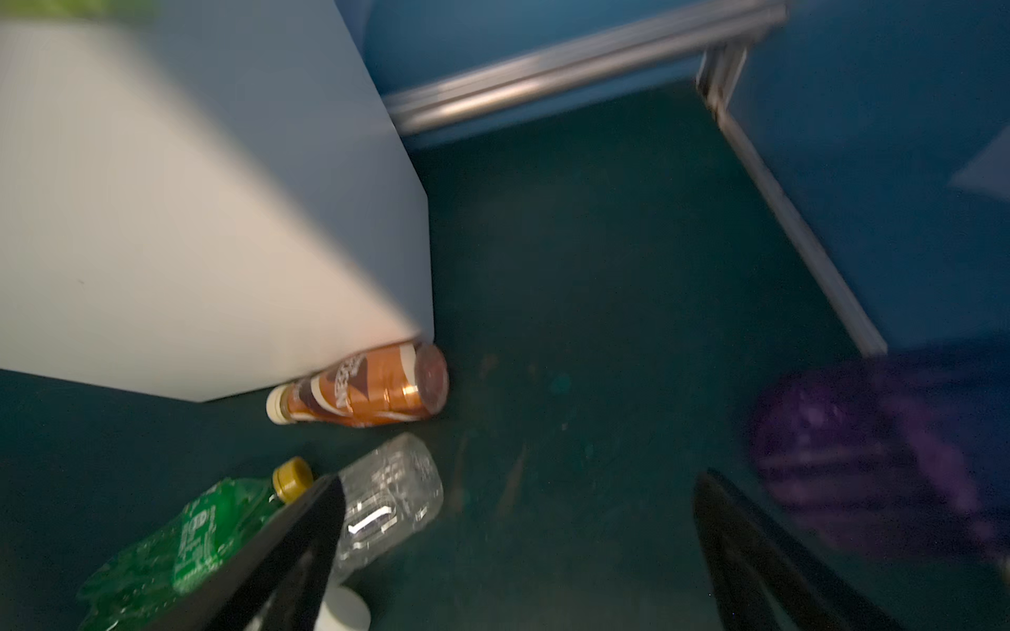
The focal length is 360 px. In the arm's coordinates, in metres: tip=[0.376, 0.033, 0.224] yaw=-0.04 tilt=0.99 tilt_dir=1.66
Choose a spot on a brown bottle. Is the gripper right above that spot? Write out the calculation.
Brown bottle: pixel (384, 386)
Where the gripper would land: (554, 499)
Error right in the image ≈ -0.121 m
Error up in the image ≈ 0.072 m
Image right, in the arm's axes = (cos(yaw), sin(yaw)) = (cos(-0.04), sin(-0.04)) = (0.999, -0.040)
Image up, in the arm's axes = (-sin(yaw), cos(yaw)) = (0.040, 0.999)
Move = error right × image right + error up × image up = -0.121 × (0.999, -0.040) + 0.072 × (0.040, 0.999) = (-0.118, 0.077) m
Target = tip + move = (0.376, 0.033) + (-0.118, 0.077) = (0.258, 0.110) m
Length of the move = √((-0.118)² + 0.077²) = 0.141 m
Lined up (within 0.02 m)? 0.141 ≥ 0.02, so no
